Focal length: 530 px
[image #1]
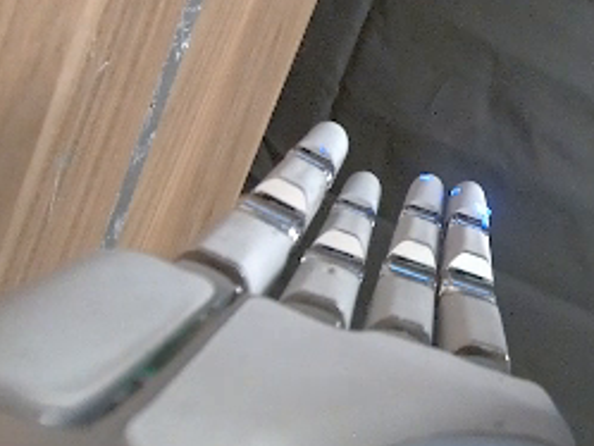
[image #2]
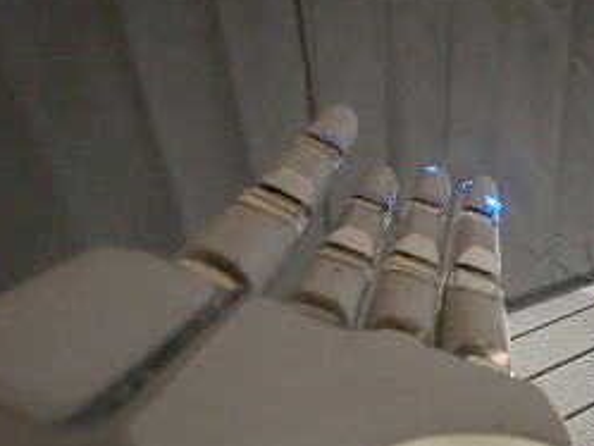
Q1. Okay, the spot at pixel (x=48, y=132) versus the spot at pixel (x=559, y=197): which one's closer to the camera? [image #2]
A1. the spot at pixel (x=48, y=132)

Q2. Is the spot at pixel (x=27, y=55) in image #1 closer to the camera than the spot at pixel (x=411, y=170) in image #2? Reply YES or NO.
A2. YES

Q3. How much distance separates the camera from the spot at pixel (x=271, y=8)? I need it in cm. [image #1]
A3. about 43.0 cm

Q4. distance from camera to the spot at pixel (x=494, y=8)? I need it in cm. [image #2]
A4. about 66.9 cm

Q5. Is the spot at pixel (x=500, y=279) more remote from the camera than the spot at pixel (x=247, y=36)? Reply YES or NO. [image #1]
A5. YES

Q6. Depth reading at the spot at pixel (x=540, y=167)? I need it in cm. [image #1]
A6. about 52.7 cm

